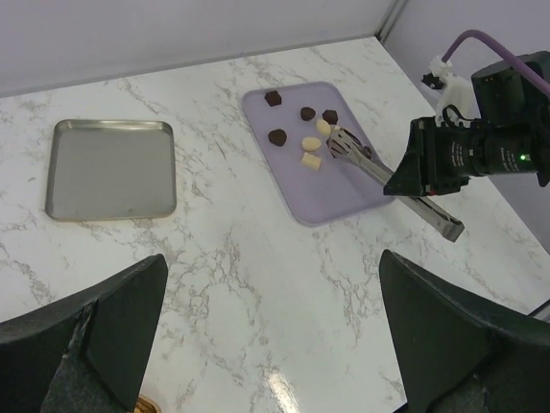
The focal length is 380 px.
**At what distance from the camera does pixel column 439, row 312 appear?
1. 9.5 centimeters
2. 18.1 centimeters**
1

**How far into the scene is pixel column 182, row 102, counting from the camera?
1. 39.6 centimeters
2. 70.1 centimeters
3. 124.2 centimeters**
2

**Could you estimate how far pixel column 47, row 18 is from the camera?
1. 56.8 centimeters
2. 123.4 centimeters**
1

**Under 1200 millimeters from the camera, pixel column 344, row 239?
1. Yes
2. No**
1

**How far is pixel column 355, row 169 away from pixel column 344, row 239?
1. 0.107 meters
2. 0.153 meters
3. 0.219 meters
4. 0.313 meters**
2

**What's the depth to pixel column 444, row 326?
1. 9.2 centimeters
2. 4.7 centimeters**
1

